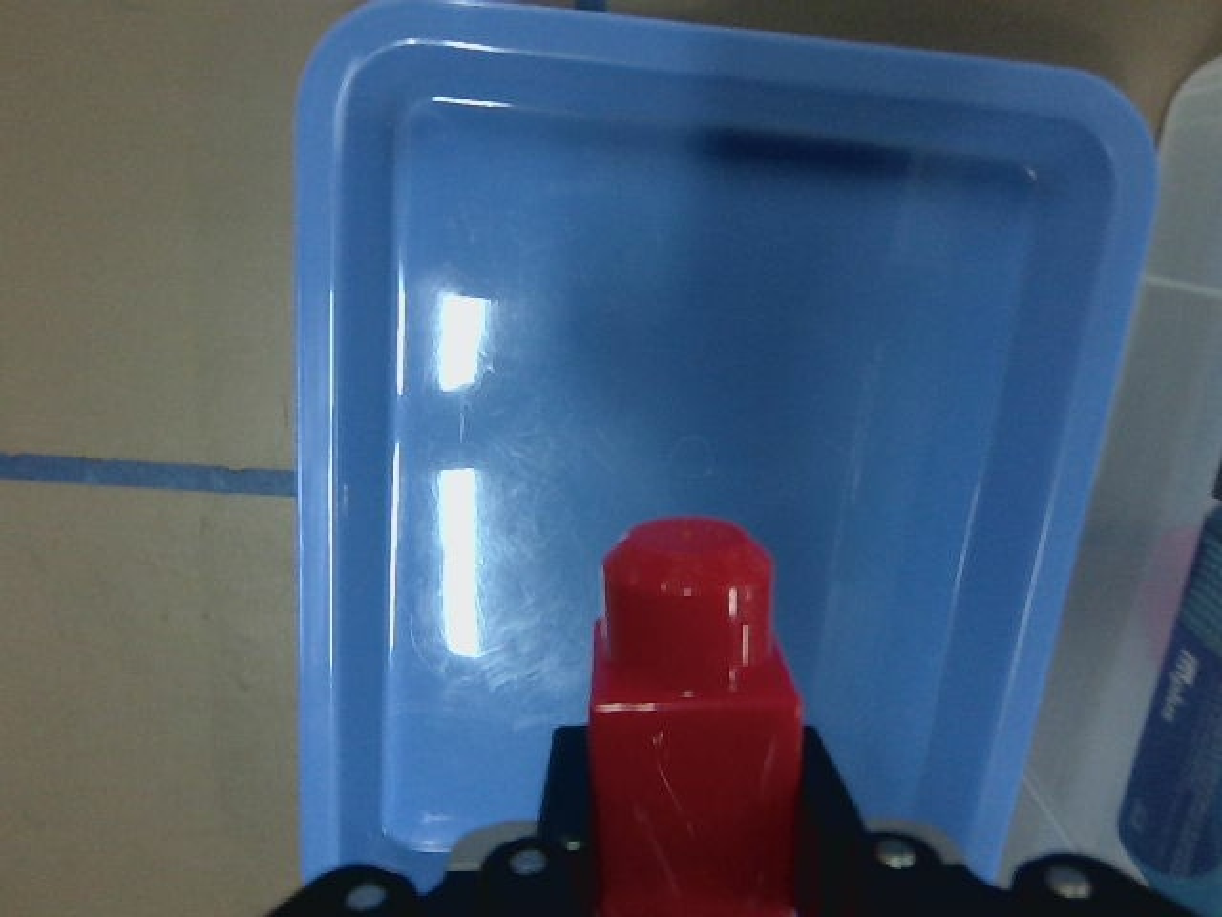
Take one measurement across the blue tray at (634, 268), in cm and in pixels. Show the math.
Real size: about 26.2 cm
Opposite edges: (300, 443), (1098, 443)
Apparent size = 1098 - 300 = 798 px
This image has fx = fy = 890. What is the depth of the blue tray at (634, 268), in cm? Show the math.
Distance from the camera = focal length * real size / apparent size = 890 * 26.2 / 798 = 29.2 cm
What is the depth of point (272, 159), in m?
0.286
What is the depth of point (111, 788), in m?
0.348
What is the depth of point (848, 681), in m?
0.347
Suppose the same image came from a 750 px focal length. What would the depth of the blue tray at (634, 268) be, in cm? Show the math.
Distance from the camera = focal length * real size / apparent size = 750 * 26.2 / 798 = 24.6 cm
